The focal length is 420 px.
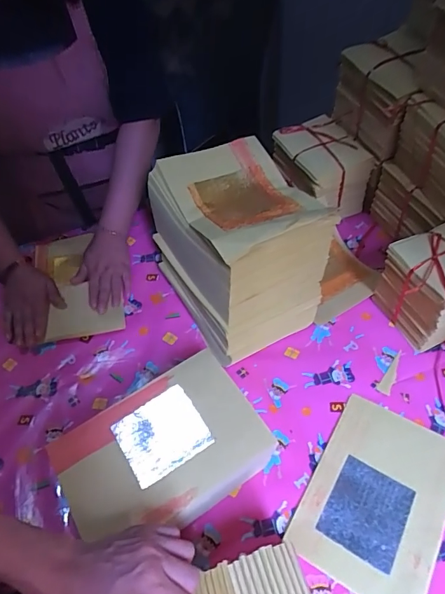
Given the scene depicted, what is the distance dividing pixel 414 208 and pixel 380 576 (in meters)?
0.544

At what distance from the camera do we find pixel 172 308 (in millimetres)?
724

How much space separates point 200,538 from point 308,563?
0.130 meters

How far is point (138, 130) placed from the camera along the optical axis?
2.484 ft

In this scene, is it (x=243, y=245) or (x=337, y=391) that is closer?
(x=243, y=245)

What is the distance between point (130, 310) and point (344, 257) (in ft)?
1.304

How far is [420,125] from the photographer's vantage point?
65.6 centimetres

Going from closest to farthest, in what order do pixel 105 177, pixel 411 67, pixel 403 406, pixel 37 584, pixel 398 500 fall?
pixel 37 584
pixel 398 500
pixel 403 406
pixel 411 67
pixel 105 177

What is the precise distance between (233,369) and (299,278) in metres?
0.174

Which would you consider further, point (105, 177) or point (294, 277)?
point (105, 177)

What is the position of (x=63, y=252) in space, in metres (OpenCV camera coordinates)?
(-0.300, -0.084, 0.802)

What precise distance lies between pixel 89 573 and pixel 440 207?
0.656m

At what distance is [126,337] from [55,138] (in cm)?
37.6

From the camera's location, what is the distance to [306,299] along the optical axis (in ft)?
2.016

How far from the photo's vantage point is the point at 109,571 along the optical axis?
349 mm

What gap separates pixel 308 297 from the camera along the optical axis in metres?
0.614

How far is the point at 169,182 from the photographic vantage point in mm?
594

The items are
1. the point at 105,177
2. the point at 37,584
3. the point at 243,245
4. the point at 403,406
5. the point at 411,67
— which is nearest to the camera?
the point at 37,584

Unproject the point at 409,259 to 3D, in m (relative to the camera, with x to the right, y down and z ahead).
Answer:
(0.267, -0.054, 0.605)

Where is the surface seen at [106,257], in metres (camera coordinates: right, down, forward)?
(-0.206, -0.070, 0.751)

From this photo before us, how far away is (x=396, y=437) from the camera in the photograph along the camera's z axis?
0.577 m

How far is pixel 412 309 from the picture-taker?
626mm

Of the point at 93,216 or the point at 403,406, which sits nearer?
the point at 403,406
